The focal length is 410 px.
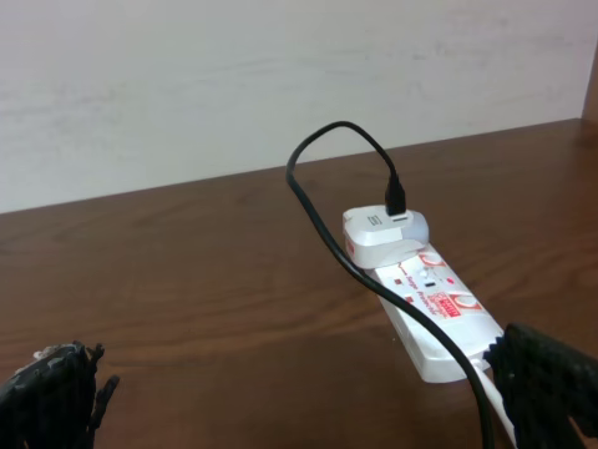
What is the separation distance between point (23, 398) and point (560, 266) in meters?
0.413

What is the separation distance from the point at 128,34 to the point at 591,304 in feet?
1.826

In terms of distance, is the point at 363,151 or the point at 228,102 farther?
the point at 363,151

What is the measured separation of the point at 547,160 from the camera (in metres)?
0.549

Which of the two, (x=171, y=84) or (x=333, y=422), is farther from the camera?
(x=171, y=84)

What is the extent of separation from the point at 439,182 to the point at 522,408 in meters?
0.475

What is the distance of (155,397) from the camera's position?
0.945 feet

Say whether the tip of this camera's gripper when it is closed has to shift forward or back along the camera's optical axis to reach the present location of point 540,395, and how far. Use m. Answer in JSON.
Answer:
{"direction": "back", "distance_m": 0.020}

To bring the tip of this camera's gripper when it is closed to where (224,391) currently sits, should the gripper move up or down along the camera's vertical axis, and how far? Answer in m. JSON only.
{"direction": "down", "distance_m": 0.085}

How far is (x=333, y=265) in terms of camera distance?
40.4 cm

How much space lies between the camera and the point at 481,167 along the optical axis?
55.1 centimetres

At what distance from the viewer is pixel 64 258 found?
45.7 centimetres

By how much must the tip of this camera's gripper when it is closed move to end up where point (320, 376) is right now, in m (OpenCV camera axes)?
(0.020, 0.075, 0.198)

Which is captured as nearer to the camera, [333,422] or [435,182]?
[333,422]

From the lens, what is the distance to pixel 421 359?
0.278 meters

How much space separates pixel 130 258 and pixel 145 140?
19.2cm

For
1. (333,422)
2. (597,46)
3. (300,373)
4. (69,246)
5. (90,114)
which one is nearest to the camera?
(333,422)

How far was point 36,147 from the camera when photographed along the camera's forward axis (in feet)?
1.752

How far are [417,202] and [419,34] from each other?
0.245 metres

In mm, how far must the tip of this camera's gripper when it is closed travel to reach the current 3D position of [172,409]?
224

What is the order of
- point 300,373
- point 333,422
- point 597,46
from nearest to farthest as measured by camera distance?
point 333,422 → point 300,373 → point 597,46

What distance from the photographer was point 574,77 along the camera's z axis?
0.622m

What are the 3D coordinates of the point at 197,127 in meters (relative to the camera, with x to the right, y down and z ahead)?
(-0.143, -0.135, 0.560)

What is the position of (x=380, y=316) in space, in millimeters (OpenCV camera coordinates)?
(67, 76, 338)

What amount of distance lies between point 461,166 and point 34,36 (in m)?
0.569

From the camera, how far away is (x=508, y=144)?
0.605m

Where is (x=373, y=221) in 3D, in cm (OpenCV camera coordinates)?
(6.5, -0.3, 36.0)
